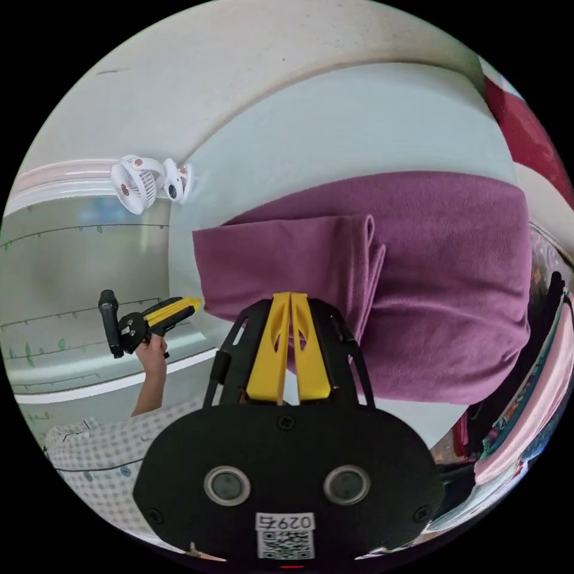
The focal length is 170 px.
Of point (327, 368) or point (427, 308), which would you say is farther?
point (427, 308)

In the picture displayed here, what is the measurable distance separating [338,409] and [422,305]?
137 mm

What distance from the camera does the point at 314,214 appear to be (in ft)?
0.613

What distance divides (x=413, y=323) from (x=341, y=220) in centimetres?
12.1

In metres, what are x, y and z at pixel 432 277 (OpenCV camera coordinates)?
(0.135, -0.013, 0.118)

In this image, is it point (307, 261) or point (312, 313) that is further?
point (307, 261)

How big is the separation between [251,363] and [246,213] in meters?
0.252

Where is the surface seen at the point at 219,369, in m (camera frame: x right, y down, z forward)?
(-0.031, 0.036, 0.069)

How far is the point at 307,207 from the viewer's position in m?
0.191

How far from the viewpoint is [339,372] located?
65 millimetres

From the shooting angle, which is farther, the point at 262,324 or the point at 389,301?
the point at 389,301

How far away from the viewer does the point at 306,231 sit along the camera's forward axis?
0.177 meters

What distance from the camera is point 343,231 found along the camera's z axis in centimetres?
15.0

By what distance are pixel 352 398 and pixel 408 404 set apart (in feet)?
0.647

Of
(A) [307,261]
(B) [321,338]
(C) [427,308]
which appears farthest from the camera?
(A) [307,261]

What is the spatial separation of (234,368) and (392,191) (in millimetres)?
196

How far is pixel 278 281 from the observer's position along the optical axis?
21.6cm

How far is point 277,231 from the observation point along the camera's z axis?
0.644 ft

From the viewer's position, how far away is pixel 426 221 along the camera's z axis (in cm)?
11.6

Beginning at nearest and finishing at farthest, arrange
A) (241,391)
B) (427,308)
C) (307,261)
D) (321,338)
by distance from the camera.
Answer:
(241,391), (321,338), (427,308), (307,261)

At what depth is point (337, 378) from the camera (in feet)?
0.206

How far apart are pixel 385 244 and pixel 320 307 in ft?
0.337

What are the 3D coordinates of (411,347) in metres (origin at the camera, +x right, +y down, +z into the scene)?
(0.121, 0.054, 0.130)
